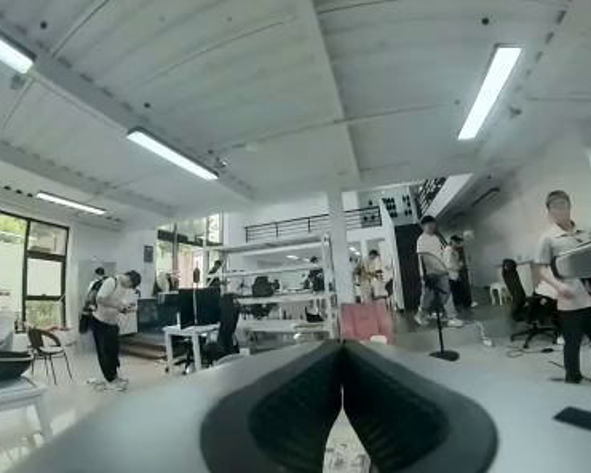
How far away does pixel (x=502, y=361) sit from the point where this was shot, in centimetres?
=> roughly 196.1 centimetres
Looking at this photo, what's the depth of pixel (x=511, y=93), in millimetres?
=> roughly 1680 millimetres
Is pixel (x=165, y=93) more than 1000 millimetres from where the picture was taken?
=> yes
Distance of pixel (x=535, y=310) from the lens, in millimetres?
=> roughly 2118 millimetres
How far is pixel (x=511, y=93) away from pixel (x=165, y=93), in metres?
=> roughly 3.493 metres
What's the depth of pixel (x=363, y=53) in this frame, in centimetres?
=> roughly 156.2 centimetres
